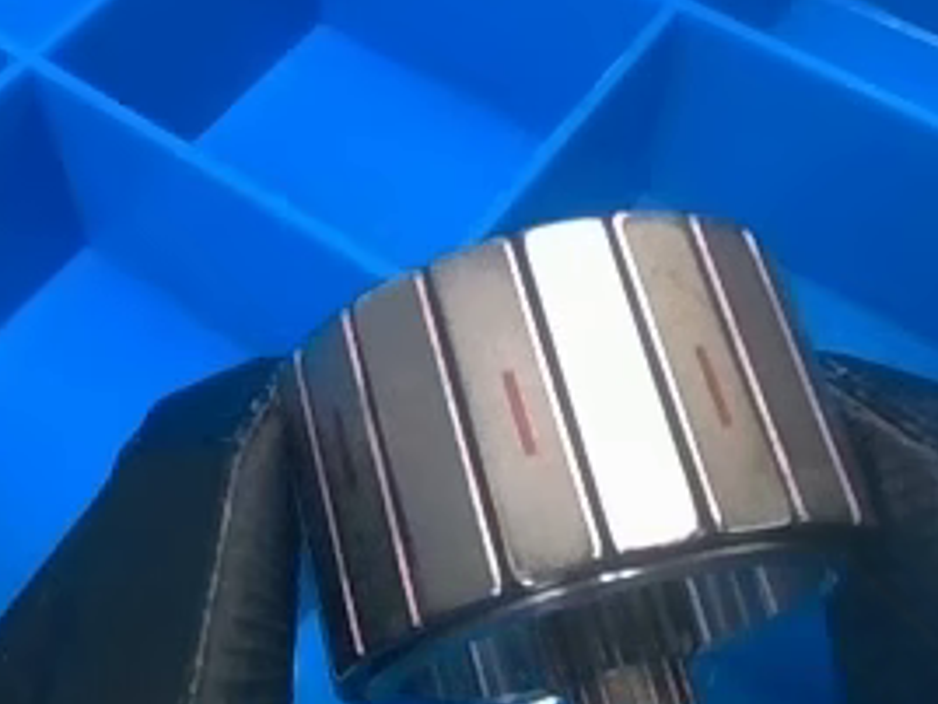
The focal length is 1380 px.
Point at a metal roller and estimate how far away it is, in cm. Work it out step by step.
Location: (575, 457)
Edges: (315, 571), (820, 402)
Size in pixels = √((820 − 315)² + (571 − 402)²) = 533 px
Physical size ≈ 3.4 cm
Distance from the camera = focal length × physical size ÷ size in pixels = 1380 × 3.4 ÷ 533 = 8.8 cm
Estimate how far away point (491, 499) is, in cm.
8.2
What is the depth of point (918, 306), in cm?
16.0
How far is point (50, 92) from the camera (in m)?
0.154
